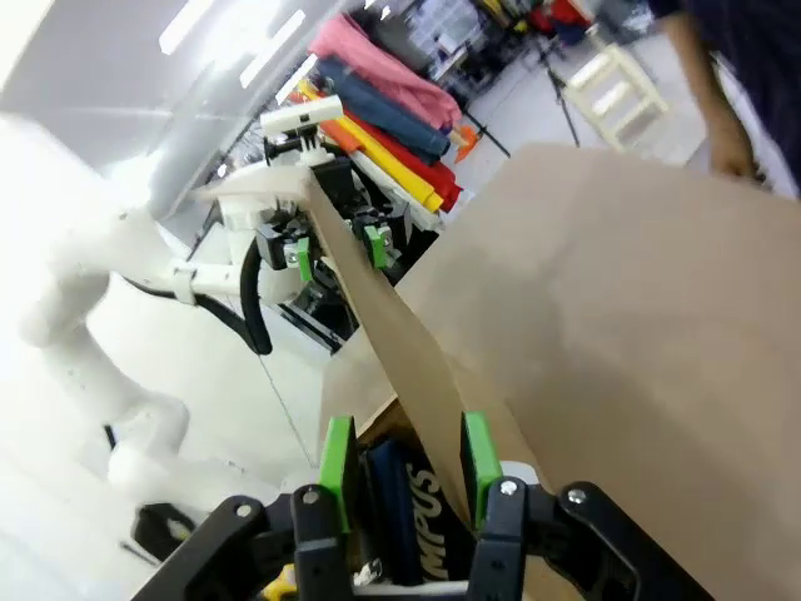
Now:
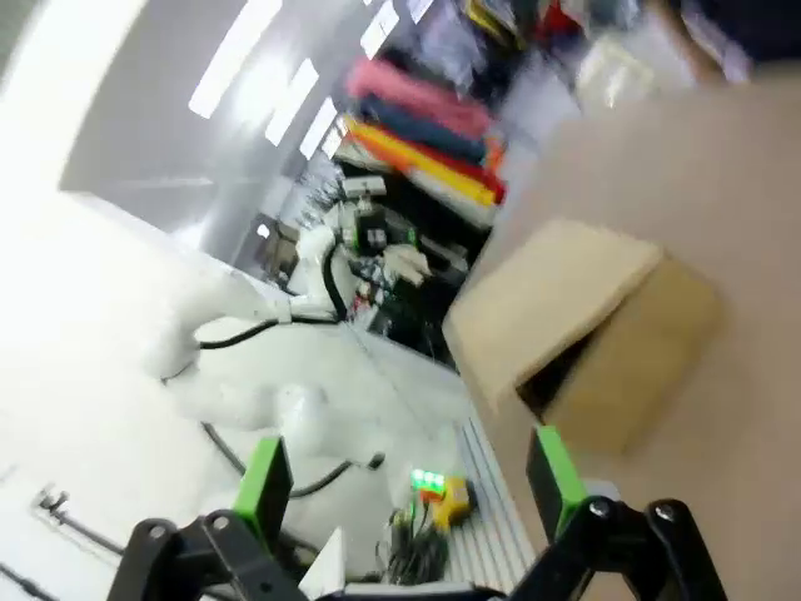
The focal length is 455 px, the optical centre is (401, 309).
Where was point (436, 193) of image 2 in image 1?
[380, 184]
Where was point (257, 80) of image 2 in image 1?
[234, 18]
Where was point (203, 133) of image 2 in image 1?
[164, 68]
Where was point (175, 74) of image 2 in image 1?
[141, 2]
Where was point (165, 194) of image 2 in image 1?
[114, 125]
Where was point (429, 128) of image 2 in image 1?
[388, 110]
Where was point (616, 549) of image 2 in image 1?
on the gripper
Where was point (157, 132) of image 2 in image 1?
[112, 60]
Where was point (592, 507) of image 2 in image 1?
on the gripper
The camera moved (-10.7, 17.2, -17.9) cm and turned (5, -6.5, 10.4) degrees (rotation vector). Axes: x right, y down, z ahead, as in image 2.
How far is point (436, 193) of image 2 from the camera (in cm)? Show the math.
In image 1: (380, 184)
Lens distortion: small
With the camera's turn undone = (380, 184) rotated by (-5, 6.5, -10.4) degrees = (413, 227)
Disparity in y = 227 - 193 = 34 px
Pixels from centre = 227 - 309 = -82 px
Depth = (focal length · move down - pixels from centre · move ahead) / disparity = (455 · 17.2 - (-82) · (-17.9)) / 34 = (7826 - 1467.8) / 34 = 6358.2 / 34 = 187.0 cm
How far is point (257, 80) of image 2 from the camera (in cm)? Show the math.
In image 1: (234, 18)
Lens distortion: too large to triangulate
Estimated depth ≈ 353.3 cm
